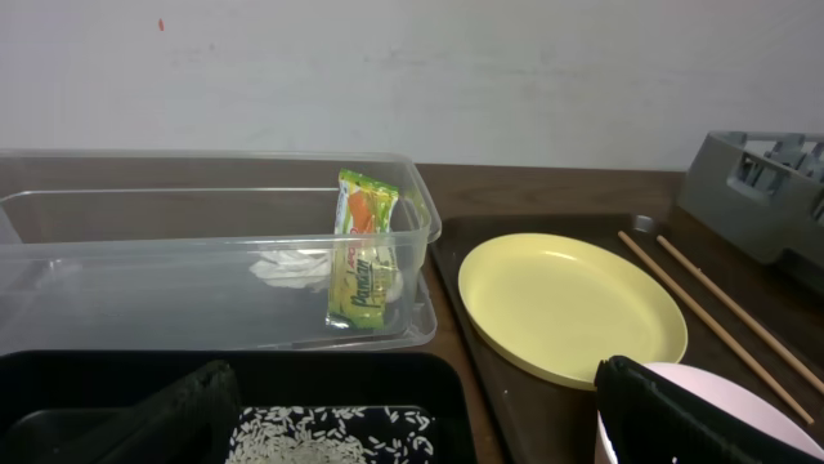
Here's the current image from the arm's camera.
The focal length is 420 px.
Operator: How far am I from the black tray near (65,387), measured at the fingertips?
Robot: 0.255 metres in a straight line.
